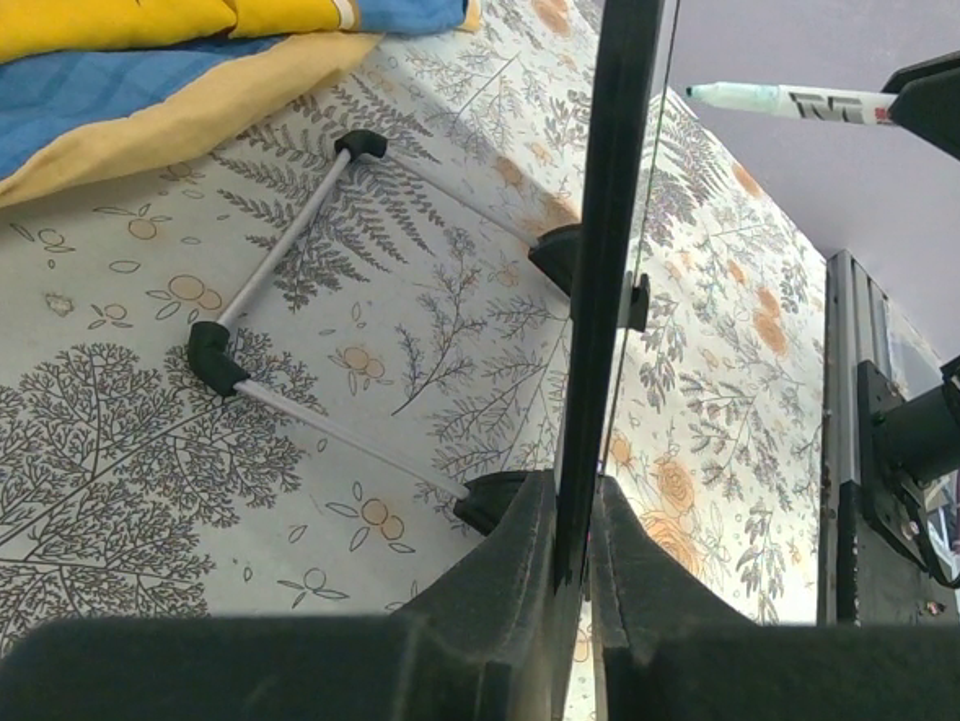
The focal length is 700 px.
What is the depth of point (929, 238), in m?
0.76
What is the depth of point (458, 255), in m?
0.33
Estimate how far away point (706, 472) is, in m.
0.38
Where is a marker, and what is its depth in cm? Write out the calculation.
Location: (825, 105)
Opposite edges: (685, 92), (889, 110)
Size in the image = sqrt((889 - 685)**2 + (110 - 92)**2) = 205 px
Physical size ~ 6.9 cm
Distance from the camera = focal length * physical size / size in the image = 700 * 6.9 / 205 = 23.6 cm
